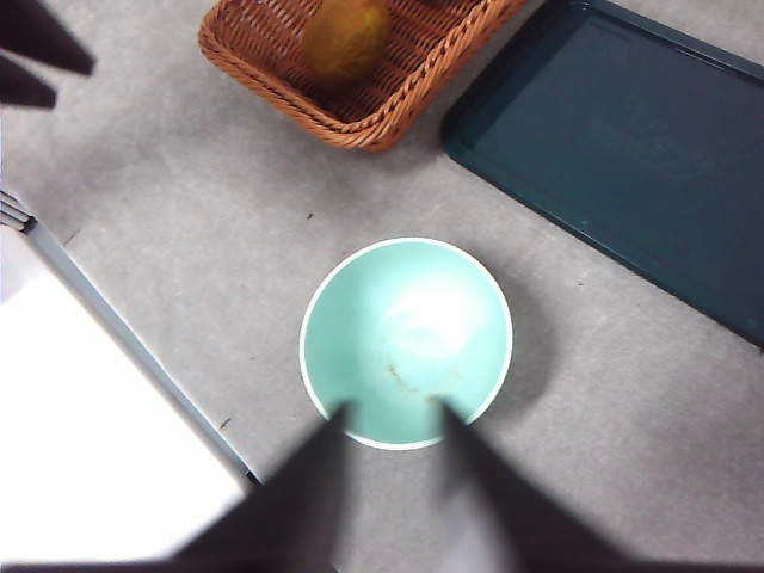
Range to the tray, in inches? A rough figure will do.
Looks like 14 inches.
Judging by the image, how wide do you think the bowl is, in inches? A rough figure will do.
Approximately 5 inches.
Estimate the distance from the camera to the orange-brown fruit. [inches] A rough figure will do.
Roughly 15 inches.
